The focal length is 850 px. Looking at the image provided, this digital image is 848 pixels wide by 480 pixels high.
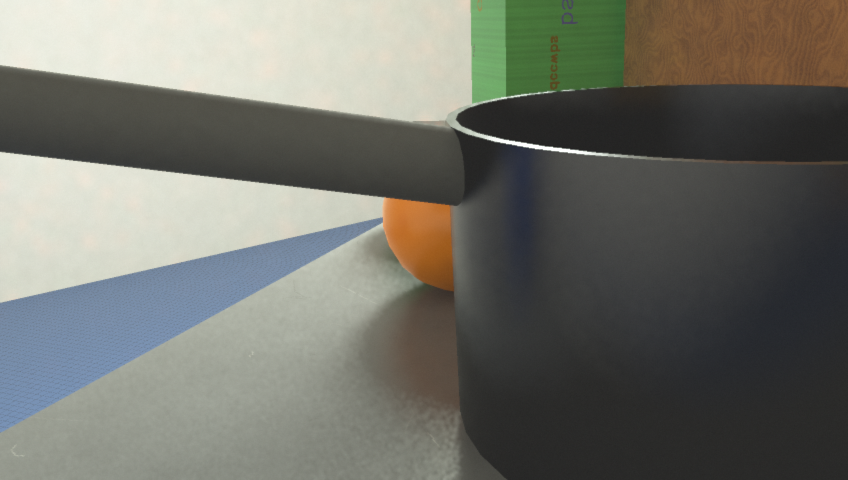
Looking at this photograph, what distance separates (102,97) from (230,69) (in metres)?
3.356

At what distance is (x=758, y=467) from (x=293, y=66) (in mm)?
3567

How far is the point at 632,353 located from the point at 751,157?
165 millimetres

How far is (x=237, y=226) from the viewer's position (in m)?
3.583

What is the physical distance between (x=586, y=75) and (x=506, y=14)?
0.067m

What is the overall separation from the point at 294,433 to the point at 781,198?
0.532 feet

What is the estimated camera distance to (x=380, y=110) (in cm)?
395.1

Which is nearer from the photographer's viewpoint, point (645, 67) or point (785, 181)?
point (785, 181)

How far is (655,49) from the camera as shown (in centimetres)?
49.2

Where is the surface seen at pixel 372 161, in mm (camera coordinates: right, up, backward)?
(-14, 21, -225)

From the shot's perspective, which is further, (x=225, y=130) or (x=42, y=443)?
(x=42, y=443)

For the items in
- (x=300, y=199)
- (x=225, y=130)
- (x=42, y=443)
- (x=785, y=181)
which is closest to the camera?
(x=785, y=181)

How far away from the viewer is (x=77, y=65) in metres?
3.045

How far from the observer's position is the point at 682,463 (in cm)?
19.7

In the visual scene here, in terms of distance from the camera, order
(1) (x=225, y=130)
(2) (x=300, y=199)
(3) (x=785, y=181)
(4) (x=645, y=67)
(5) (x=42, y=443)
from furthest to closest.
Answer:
(2) (x=300, y=199) > (4) (x=645, y=67) > (5) (x=42, y=443) > (1) (x=225, y=130) > (3) (x=785, y=181)

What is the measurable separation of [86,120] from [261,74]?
342.8 centimetres

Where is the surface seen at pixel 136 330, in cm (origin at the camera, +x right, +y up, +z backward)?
(-92.3, -29.1, -272.2)

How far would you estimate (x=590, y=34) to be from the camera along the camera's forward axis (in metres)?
0.530

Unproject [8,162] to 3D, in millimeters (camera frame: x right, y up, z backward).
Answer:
(-1450, 270, -2958)

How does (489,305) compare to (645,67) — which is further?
(645,67)

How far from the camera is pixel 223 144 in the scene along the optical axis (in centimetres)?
21.7

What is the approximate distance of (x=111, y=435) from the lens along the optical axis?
0.268 metres

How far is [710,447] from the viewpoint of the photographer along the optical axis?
7.59 inches
